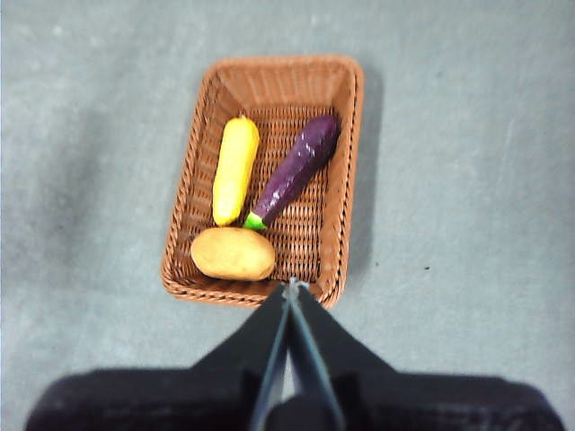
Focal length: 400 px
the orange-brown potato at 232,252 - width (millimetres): 54
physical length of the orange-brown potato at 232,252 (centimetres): 9
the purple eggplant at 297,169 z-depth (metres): 0.45
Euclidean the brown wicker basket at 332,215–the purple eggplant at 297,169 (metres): 0.07
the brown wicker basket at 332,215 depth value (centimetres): 43
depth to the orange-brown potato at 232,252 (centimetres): 41
